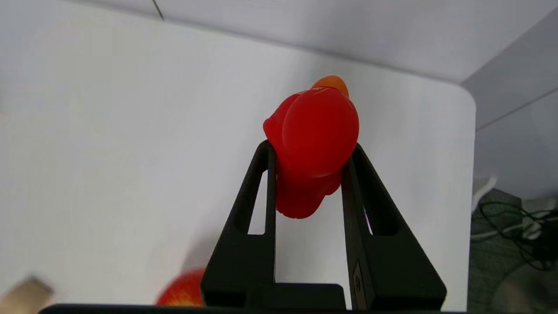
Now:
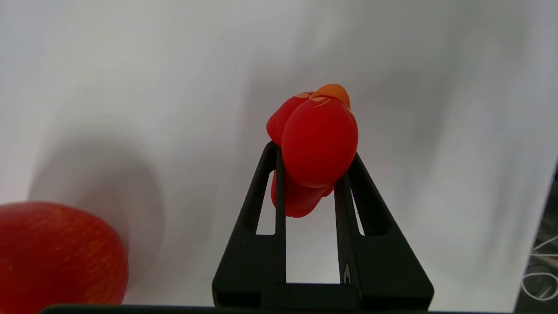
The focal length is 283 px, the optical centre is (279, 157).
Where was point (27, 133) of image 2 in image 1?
[171, 250]
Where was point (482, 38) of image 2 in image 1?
[423, 192]
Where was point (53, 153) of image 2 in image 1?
[185, 262]
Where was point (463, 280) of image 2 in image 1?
out of view
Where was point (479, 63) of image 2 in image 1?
[424, 205]
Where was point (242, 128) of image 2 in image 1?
[295, 245]
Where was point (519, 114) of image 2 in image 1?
[451, 234]
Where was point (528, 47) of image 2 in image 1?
[448, 196]
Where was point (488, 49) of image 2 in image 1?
[427, 197]
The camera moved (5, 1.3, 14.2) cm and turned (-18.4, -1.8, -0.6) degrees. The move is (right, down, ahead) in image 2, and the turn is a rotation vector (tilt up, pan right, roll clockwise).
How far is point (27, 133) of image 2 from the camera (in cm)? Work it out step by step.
In image 1: (171, 250)
Lens distortion: small
Without the rotation = (171, 250) rotated by (18.4, 1.8, 0.6) degrees = (186, 154)
Shift in x = 186 - 27 = 159 px
Pixels from centre = 186 - 279 = -93 px
Depth = (focal length × move right - pixels from centre × move ahead) / shift = (283 × 5 - (-93) × 14.2) / 159 = (1415 - (-1320.6)) / 159 = 2735.6 / 159 = 17.2 cm
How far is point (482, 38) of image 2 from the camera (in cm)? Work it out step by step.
In image 1: (423, 192)
Lens distortion: small
Without the rotation = (423, 192) rotated by (18.4, 1.8, 0.6) degrees = (436, 102)
Shift in y = 102 - 38 = 64 px
Pixels from centre = 102 - 157 = -55 px
Depth = (focal length × move down - pixels from centre × move ahead) / shift = (283 × 1.3 - (-55) × 14.2) / 64 = (367.9 - (-781)) / 64 = 1148.9 / 64 = 18.0 cm
